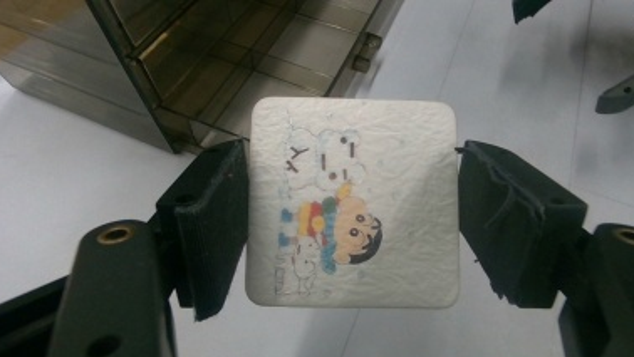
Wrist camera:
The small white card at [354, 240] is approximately 5.5 centimeters in width.
